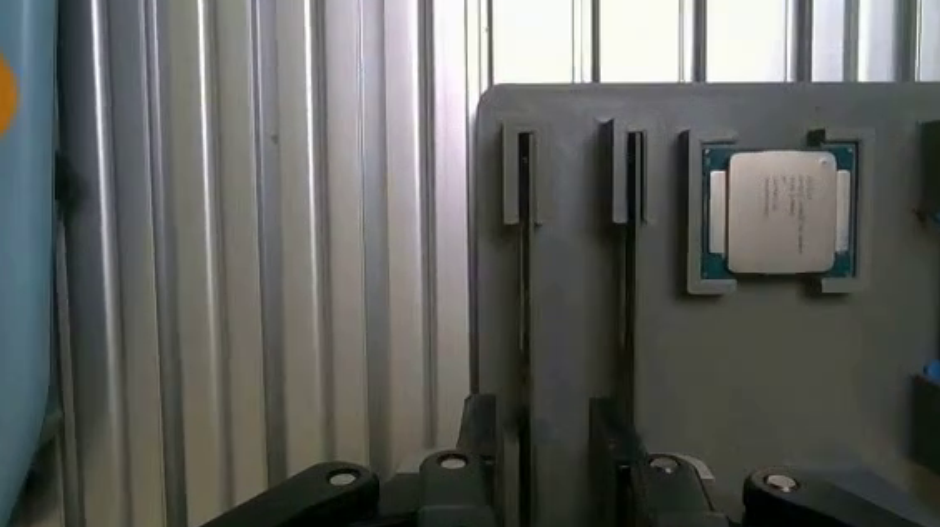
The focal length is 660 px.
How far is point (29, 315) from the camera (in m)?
0.211
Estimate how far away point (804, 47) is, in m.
0.244
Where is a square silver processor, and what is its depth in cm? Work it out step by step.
Location: (782, 192)
Opposite edges: (782, 152), (782, 273)
Size in pixels = 273 − 152 = 121 px
Real size ≈ 4.2 cm
Depth = focal length × real size / size in pixels = 660 × 4.2 / 121 = 22.9 cm
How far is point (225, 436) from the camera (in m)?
0.252
